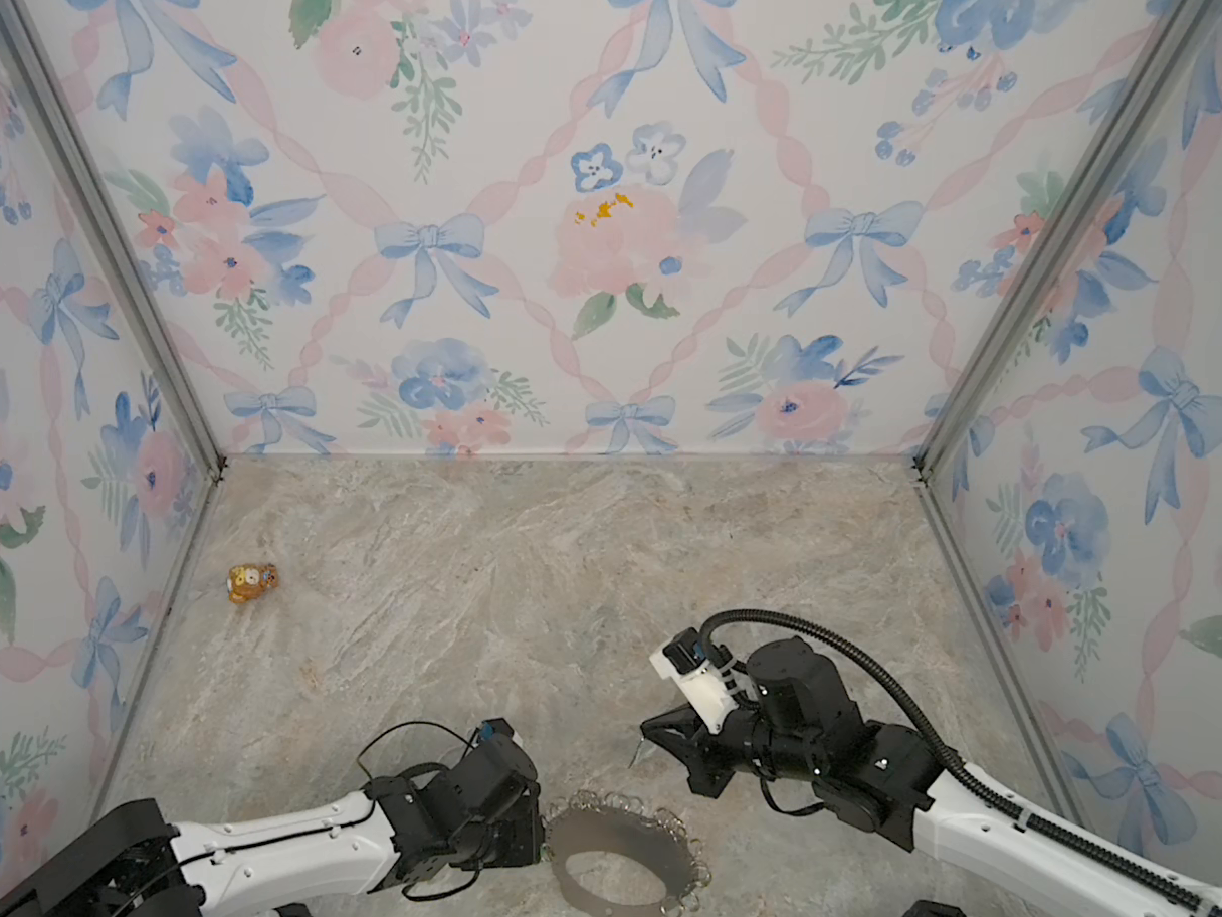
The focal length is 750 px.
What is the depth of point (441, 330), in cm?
108.1
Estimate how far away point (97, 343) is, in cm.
95.6
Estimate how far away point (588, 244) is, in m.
0.983
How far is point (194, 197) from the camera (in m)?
0.929
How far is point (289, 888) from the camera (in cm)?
50.9
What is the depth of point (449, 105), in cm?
85.8
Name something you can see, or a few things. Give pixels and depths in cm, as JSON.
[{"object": "small brown bear toy", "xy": [244, 582], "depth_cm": 103.7}]
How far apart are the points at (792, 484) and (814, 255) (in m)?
0.363
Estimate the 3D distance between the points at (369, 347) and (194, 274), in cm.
24.6
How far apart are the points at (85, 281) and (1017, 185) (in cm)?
115.4
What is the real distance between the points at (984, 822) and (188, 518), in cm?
113.3
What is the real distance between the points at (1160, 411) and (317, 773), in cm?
103.8
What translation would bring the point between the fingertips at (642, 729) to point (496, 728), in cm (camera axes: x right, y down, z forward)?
-15.3, 0.6, 2.7
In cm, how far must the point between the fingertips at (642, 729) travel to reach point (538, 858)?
16.6
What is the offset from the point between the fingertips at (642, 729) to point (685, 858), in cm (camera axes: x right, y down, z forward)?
5.7, 15.8, 5.6
